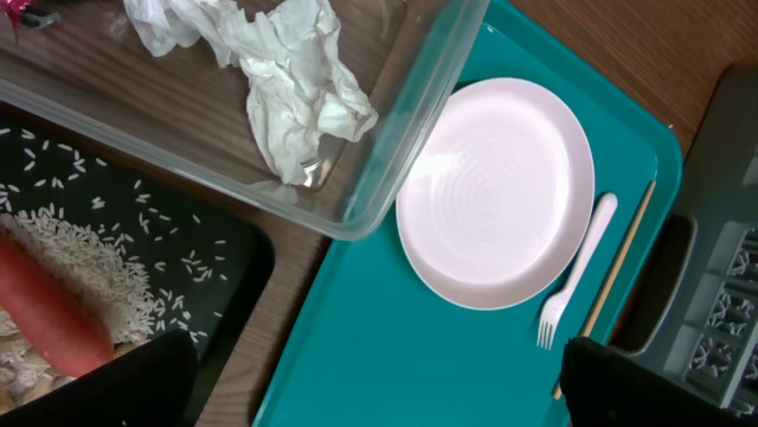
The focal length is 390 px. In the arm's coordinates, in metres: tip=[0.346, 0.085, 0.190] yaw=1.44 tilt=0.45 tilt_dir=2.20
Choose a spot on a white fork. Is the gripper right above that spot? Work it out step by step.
White fork: at (557, 303)
Spot straight below the gripper: (289, 221)
Gap right in the image ≈ 0.244 m
Gap up in the image ≈ -0.089 m
Image right, in the arm's axes = (cos(yaw), sin(yaw)) = (cos(1.44), sin(1.44)) = (0.130, 0.991)
Image up, in the arm's axes = (-sin(yaw), cos(yaw)) = (-0.991, 0.130)
Move = gap right · image right + gap up · image up = 0.244 · (0.130, 0.991) + (-0.089) · (-0.991, 0.130) = (0.120, 0.230) m
New position = tip + move = (0.346, 0.085) + (0.120, 0.230) = (0.466, 0.315) m
Distance to move = √(0.120² + 0.230²) = 0.259 m
Lined up (within 0.02 m)? 0.259 ≥ 0.02, so no
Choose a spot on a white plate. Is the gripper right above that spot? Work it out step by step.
White plate: at (495, 196)
Spot straight below the gripper: (289, 221)
Gap right in the image ≈ 0.171 m
Gap up in the image ≈ 0.014 m
Image right, in the arm's axes = (cos(yaw), sin(yaw)) = (cos(1.44), sin(1.44)) = (0.130, 0.991)
Image up, in the arm's axes = (-sin(yaw), cos(yaw)) = (-0.991, 0.130)
Move = gap right · image right + gap up · image up = 0.171 · (0.130, 0.991) + 0.014 · (-0.991, 0.130) = (0.008, 0.171) m
New position = tip + move = (0.346, 0.085) + (0.008, 0.171) = (0.354, 0.256) m
Distance to move = √(0.008² + 0.171²) = 0.171 m
Lined up (within 0.02 m)? 0.171 ≥ 0.02, so no
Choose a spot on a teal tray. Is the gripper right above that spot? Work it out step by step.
Teal tray: at (398, 359)
Spot straight below the gripper: (289, 221)
Gap right in the image ≈ 0.087 m
Gap up in the image ≈ -0.125 m
Image right, in the arm's axes = (cos(yaw), sin(yaw)) = (cos(1.44), sin(1.44)) = (0.130, 0.991)
Image up, in the arm's axes = (-sin(yaw), cos(yaw)) = (-0.991, 0.130)
Move = gap right · image right + gap up · image up = 0.087 · (0.130, 0.991) + (-0.125) · (-0.991, 0.130) = (0.135, 0.070) m
New position = tip + move = (0.346, 0.085) + (0.135, 0.070) = (0.481, 0.155) m
Distance to move = √(0.135² + 0.070²) = 0.152 m
Lined up (within 0.02 m)? 0.152 ≥ 0.02, so no
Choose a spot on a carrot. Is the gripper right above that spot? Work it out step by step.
Carrot: at (64, 331)
Spot straight below the gripper: (289, 221)
Gap right in the image ≈ -0.135 m
Gap up in the image ≈ -0.056 m
Image right, in the arm's axes = (cos(yaw), sin(yaw)) = (cos(1.44), sin(1.44)) = (0.130, 0.991)
Image up, in the arm's axes = (-sin(yaw), cos(yaw)) = (-0.991, 0.130)
Move = gap right · image right + gap up · image up = -0.135 · (0.130, 0.991) + (-0.056) · (-0.991, 0.130) = (0.038, -0.141) m
New position = tip + move = (0.346, 0.085) + (0.038, -0.141) = (0.384, -0.056) m
Distance to move = √(0.038² + (-0.141)²) = 0.146 m
Lined up (within 0.02 m)? 0.146 ≥ 0.02, so no
